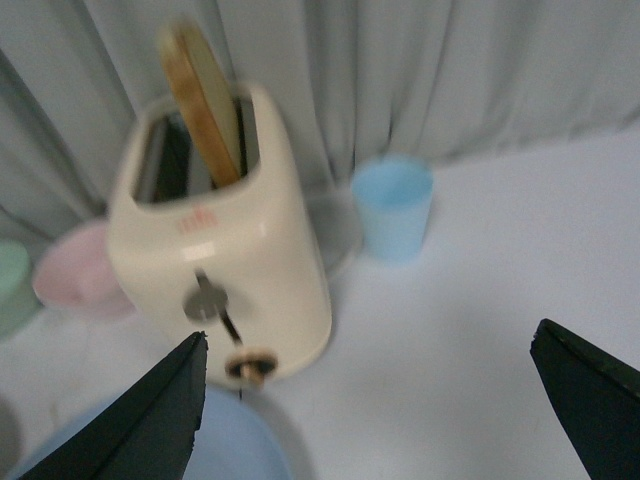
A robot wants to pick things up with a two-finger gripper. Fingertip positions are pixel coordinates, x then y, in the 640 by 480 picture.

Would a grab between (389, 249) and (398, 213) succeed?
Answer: Yes

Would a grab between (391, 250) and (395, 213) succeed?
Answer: Yes

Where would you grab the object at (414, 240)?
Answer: [[346, 218], [436, 218]]

